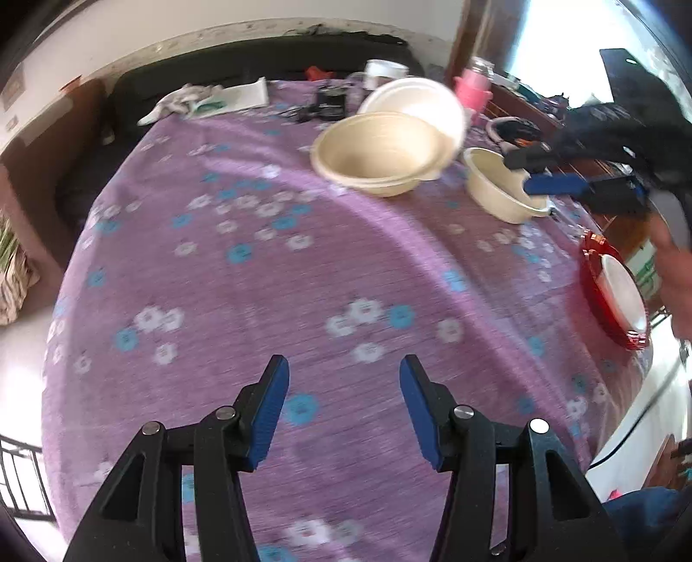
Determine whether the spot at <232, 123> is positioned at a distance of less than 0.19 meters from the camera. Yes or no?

No.

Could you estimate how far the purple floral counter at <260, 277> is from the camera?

About 0.216 meters.

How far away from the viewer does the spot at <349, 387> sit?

About 0.174 meters.

